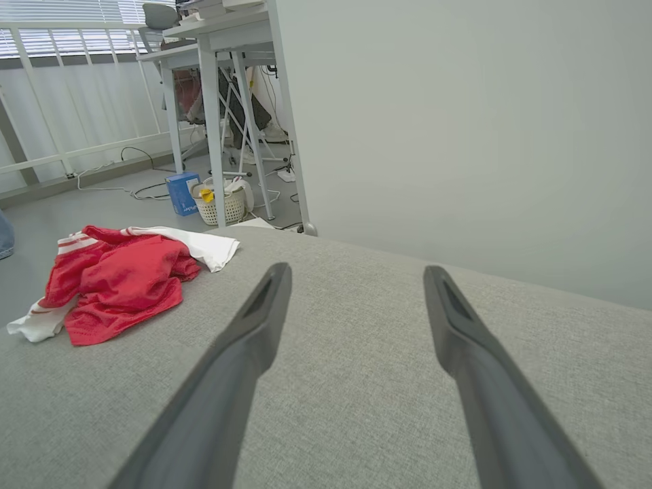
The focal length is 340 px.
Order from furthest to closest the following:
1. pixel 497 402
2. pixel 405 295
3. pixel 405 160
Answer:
pixel 405 160, pixel 405 295, pixel 497 402

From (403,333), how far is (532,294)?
146mm

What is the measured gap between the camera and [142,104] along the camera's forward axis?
2581 millimetres

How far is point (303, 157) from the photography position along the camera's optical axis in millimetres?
743

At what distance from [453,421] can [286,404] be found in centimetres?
11.4

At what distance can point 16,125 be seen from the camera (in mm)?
2126

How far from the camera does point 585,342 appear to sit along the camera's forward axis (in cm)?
25.0

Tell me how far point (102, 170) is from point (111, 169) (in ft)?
0.18

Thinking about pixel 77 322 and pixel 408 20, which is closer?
pixel 77 322

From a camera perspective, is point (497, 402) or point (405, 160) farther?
point (405, 160)

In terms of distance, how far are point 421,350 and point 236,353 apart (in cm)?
22.0

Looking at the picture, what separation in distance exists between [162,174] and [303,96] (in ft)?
6.97

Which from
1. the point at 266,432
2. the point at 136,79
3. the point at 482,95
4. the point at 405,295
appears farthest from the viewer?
the point at 136,79

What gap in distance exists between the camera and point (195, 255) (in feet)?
1.41

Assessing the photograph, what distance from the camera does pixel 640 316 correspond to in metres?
0.27

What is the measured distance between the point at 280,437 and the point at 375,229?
51.3 cm

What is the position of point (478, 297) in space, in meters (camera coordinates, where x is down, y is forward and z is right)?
(0.053, 0.320, 0.151)

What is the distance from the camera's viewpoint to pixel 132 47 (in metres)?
2.42

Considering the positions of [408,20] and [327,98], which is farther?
[327,98]

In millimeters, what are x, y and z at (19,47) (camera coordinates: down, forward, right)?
(-1179, 1984, -1831)

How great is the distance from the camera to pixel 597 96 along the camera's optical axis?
0.37 m

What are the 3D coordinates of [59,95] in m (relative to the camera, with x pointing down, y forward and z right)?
(-0.986, 2.234, -1.761)

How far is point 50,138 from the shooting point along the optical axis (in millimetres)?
2271
